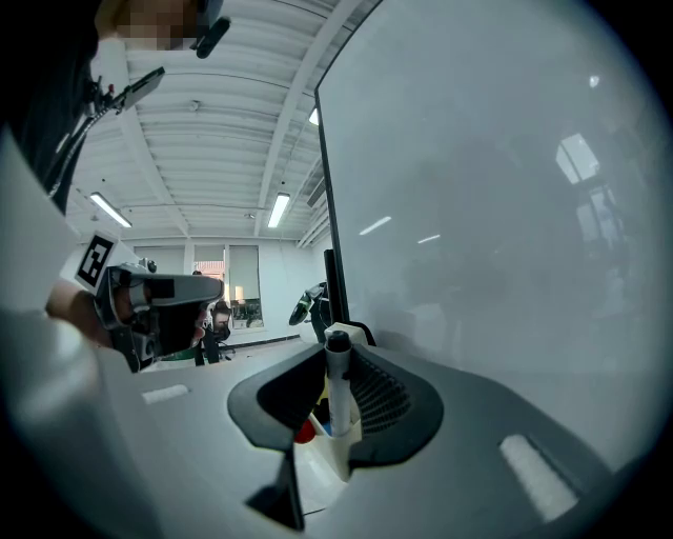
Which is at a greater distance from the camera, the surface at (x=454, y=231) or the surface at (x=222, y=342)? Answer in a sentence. Checking the surface at (x=454, y=231) against the surface at (x=222, y=342), the farther from the camera turns out to be the surface at (x=222, y=342).
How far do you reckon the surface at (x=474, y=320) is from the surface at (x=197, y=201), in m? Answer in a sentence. The vector from the surface at (x=474, y=320) to the surface at (x=197, y=201) has a length of 3.566 meters.
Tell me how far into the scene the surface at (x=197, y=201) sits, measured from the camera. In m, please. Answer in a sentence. The camera sees the surface at (x=197, y=201) at a depth of 2.169 meters.
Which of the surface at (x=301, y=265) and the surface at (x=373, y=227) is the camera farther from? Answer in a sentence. Of the pair the surface at (x=301, y=265) and the surface at (x=373, y=227), the one farther out is the surface at (x=301, y=265).
